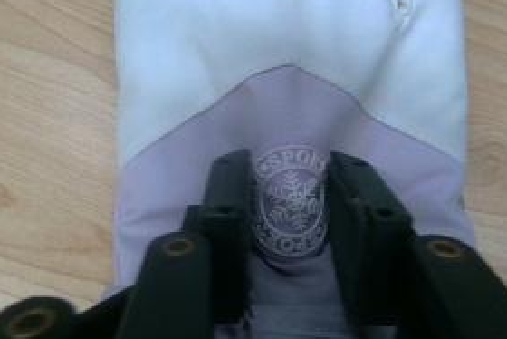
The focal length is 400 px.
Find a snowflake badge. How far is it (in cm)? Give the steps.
Location: (288, 169)
Edge pixels: (289, 145), (289, 260)
Apparent size = 260 - 145 = 115 px
Real size ≈ 2.7 cm
Depth = focal length × real size / apparent size = 400 × 2.7 / 115 = 9.4 cm
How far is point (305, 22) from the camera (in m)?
0.092
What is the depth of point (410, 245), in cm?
7.0
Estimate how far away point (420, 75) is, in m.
0.098
